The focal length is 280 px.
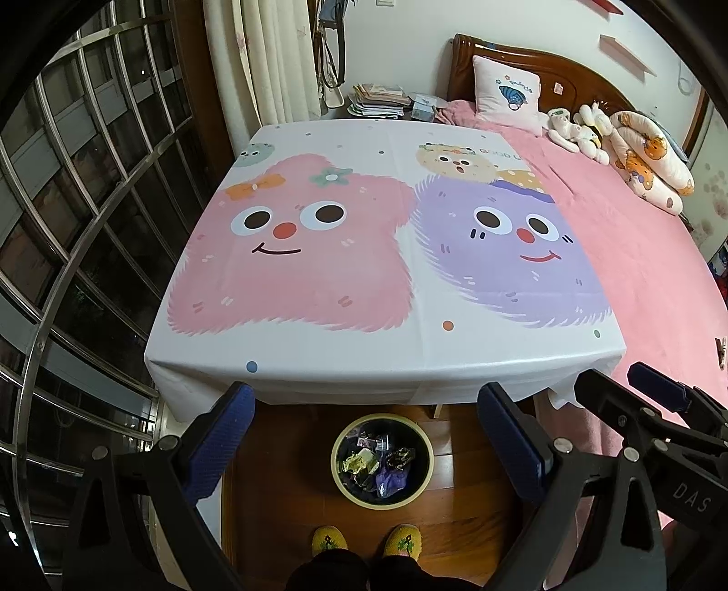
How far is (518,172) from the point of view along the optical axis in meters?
0.492

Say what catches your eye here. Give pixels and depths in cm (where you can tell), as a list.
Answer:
- wood floor [282, 509]: 69.6 cm
- pillow [508, 98]: 89.6 cm
- bin [339, 473]: 59.2 cm
- trash [378, 462]: 68.8 cm
- barred window [91, 227]
- worktop [387, 346]: 28.7 cm

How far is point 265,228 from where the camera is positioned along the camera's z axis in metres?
0.381

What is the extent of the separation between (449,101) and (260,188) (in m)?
1.318

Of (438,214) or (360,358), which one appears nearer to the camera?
(360,358)

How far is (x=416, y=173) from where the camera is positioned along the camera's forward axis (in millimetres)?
459

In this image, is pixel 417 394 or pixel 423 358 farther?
pixel 417 394

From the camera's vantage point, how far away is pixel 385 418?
65.3 cm

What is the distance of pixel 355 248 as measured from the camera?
1.175 ft

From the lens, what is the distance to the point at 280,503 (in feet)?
2.319

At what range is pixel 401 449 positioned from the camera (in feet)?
2.202

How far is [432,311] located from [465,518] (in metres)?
0.812

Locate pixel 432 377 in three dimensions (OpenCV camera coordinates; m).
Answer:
(0.071, 0.072, 0.275)

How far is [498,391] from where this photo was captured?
0.098 metres

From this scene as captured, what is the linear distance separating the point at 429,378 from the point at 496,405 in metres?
0.187

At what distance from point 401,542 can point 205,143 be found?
53.29 inches

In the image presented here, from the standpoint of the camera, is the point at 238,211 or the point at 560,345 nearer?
the point at 560,345

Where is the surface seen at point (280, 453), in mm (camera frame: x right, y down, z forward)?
(-270, 476, 799)
